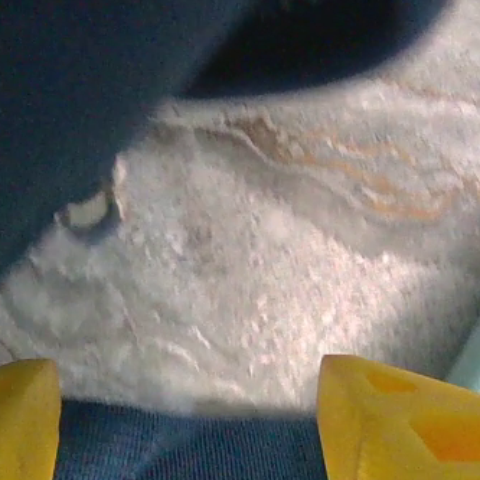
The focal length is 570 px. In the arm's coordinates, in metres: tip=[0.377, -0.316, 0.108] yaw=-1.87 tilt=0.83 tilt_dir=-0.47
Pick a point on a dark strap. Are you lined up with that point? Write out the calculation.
Dark strap: at (129, 459)
Spot straight below the gripper: (127, 386)
Offset right in the picture: about 0.000 m
Offset up in the picture: about -0.021 m
Picture right, in the arm's axes = (cos(yaw), sin(yaw)) = (cos(-1.87), sin(-1.87)) = (-0.295, -0.956)
Picture up, in the arm's axes = (-sin(yaw), cos(yaw)) = (0.956, -0.295)
Move = offset right * picture right + offset up * picture up = 0.000 * (-0.295, -0.956) + (-0.021) * (0.956, -0.295) = (-0.020, 0.006) m
Target = tip + move = (0.377, -0.316) + (-0.020, 0.006) = (0.357, -0.310) m
Length of the move = sqrt((-0.020)^2 + 0.006^2) = 0.021 m
Lined up (within 0.02 m)? 0.021 >= 0.02, so no
